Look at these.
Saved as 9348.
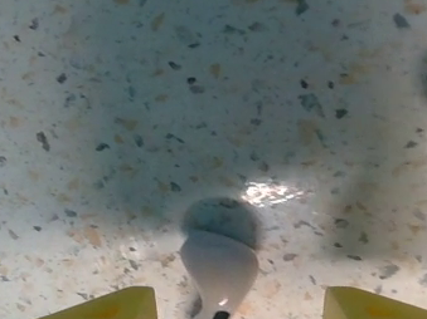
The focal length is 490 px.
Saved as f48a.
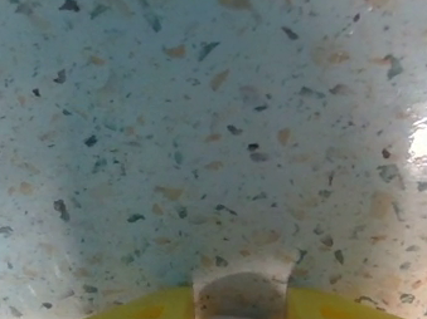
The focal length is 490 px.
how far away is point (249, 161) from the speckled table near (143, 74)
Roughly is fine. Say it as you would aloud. Two centimetres.
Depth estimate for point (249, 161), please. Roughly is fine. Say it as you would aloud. Eight centimetres.
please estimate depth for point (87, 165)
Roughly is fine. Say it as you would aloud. Eight centimetres.
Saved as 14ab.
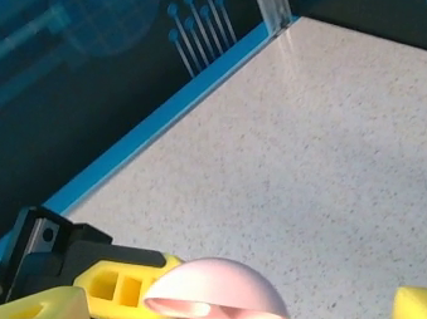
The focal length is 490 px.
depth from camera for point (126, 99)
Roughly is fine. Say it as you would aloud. Eighty-three centimetres.
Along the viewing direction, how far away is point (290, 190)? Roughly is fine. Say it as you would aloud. Sixty-four centimetres.
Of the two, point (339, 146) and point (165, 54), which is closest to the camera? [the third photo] Point (339, 146).
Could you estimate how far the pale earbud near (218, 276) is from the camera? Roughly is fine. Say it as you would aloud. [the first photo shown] Ten centimetres.
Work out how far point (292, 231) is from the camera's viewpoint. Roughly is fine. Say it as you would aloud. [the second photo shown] Eight centimetres.
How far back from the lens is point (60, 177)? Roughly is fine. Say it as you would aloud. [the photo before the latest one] Eight centimetres.
